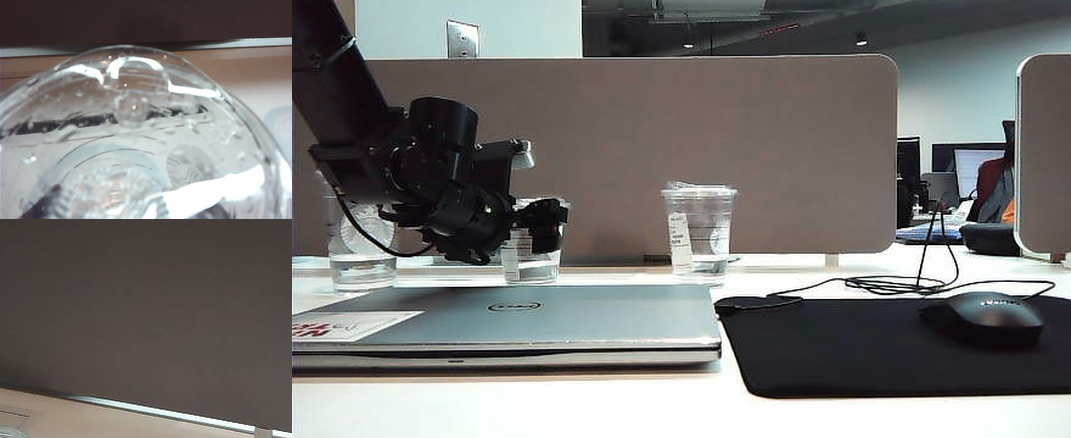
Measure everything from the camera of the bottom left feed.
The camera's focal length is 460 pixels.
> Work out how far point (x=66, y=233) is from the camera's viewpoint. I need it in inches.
Its depth is about 21.0 inches.
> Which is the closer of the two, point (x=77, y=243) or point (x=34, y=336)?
Point (x=77, y=243) is closer.
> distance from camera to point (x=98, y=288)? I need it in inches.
Looks like 21.8 inches.
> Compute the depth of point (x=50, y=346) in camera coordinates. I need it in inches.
I'd estimate 24.7 inches.
